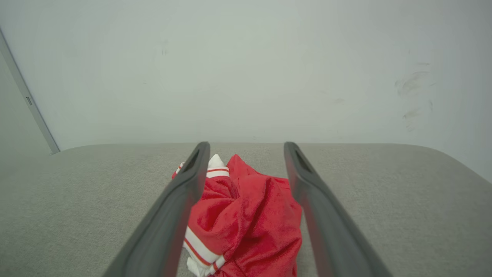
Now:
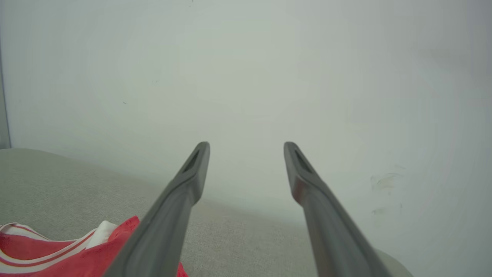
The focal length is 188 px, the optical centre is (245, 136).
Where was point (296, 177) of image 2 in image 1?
on the gripper
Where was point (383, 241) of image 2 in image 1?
[418, 143]
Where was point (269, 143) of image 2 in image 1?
[287, 79]
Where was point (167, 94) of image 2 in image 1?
[179, 62]
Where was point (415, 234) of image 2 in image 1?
[451, 128]
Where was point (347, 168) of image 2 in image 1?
[370, 80]
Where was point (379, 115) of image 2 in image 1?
[392, 15]
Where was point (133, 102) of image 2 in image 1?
[152, 79]
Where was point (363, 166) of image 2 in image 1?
[385, 73]
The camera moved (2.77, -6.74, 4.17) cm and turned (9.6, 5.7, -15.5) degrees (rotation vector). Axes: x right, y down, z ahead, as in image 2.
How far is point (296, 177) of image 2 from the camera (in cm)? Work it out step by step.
Same point in image 1: it moves with the camera, so can't triangulate
Depth ~ 8.3 cm
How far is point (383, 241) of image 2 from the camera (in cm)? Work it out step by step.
Same point in image 1: (418, 143)
Lens distortion: too large to triangulate
Depth ~ 56.3 cm
